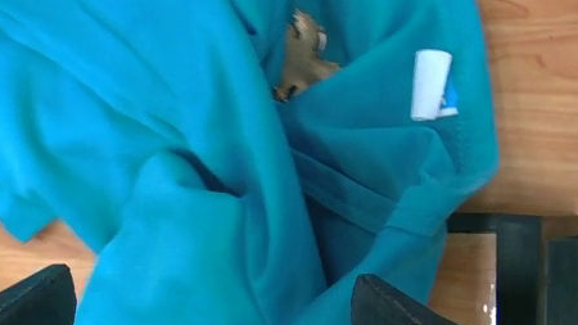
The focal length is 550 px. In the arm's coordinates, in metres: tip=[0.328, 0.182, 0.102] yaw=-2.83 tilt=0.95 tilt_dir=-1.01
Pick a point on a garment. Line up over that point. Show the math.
Garment: pixel (239, 197)
Spot straight below the gripper: (252, 270)
Gap right in the image ≈ -0.005 m
Gap up in the image ≈ 0.025 m
Image right, in the arm's axes = (cos(yaw), sin(yaw)) = (cos(-2.83), sin(-2.83)) = (-0.952, -0.307)
Image up, in the arm's axes = (-sin(yaw), cos(yaw)) = (0.307, -0.952)
Move = gap right · image right + gap up · image up = -0.005 · (-0.952, -0.307) + 0.025 · (0.307, -0.952) = (0.012, -0.022) m
Target = tip + move = (0.328, 0.182) + (0.012, -0.022) = (0.340, 0.160) m
Length of the move = √(0.012² + (-0.022)²) = 0.025 m
Lined up before moving (within 0.02 m)? 0.025 ≥ 0.02, so no
